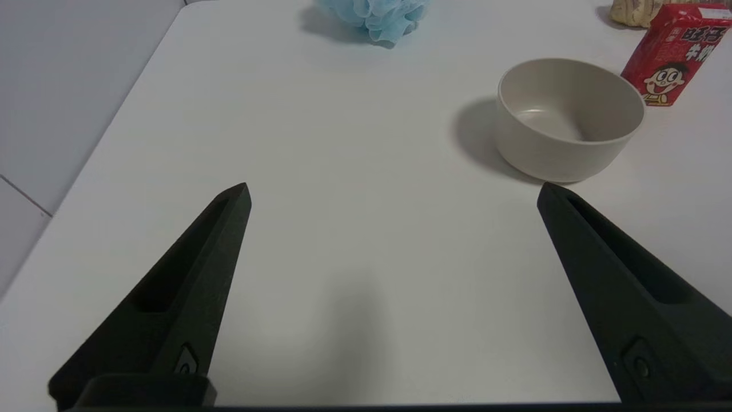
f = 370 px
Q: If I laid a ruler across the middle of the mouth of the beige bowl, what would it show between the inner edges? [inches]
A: 4.2 inches
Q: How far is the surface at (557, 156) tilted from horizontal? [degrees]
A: 77°
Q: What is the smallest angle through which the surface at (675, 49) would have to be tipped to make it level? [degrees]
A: 87°
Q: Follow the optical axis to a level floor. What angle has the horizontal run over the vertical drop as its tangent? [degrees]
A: 38°
